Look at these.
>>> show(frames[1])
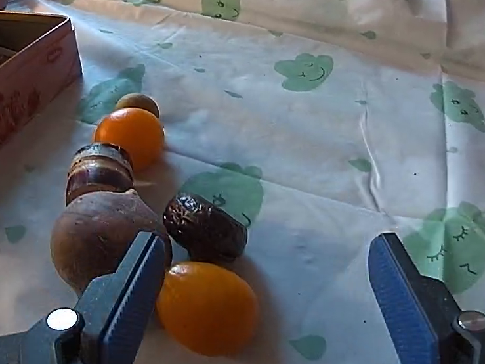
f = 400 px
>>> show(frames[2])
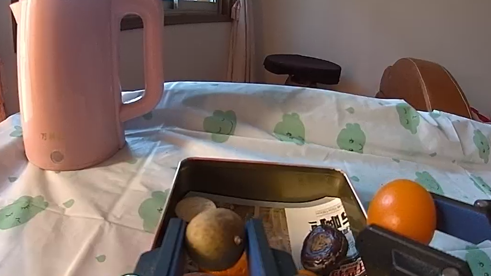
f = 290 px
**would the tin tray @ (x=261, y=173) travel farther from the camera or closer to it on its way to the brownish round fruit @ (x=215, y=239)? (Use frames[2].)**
closer

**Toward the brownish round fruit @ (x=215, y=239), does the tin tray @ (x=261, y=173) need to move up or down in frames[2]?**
down

